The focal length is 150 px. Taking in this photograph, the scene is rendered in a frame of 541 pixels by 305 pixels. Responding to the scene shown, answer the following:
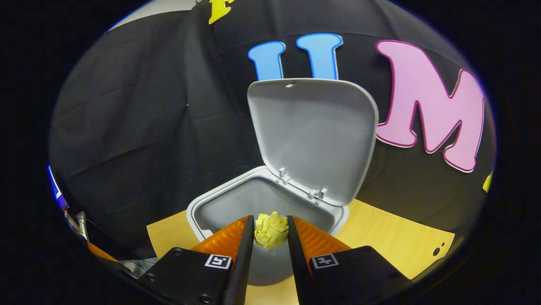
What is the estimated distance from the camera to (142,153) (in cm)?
66.7

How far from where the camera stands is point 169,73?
0.43 m

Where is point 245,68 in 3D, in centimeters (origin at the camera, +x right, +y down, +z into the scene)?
(-8.5, -34.2, 45.1)

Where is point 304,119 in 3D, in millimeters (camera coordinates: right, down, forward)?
(41, -46, 176)

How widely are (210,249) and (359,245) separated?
1.588 ft

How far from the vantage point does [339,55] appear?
0.851ft

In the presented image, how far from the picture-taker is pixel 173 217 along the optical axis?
0.50 meters

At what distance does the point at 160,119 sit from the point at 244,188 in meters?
0.60

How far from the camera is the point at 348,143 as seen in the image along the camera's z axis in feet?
0.48

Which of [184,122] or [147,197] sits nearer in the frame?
[184,122]

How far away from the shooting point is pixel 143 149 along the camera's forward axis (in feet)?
2.13

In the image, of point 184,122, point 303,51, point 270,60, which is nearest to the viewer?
point 303,51

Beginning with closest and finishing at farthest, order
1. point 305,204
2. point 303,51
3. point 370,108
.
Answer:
point 370,108, point 305,204, point 303,51

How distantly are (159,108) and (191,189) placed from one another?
60.2 centimetres

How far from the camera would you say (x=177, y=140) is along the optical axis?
0.64 metres

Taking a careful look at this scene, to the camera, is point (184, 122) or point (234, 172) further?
point (234, 172)

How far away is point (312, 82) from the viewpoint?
0.442 feet

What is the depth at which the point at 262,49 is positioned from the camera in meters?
0.37

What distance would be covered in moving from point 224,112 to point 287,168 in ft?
1.56

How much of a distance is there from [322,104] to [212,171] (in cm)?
74.2

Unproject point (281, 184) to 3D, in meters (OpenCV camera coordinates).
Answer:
(0.020, 0.067, 0.266)

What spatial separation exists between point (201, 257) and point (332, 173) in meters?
0.18

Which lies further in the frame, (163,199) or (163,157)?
(163,199)
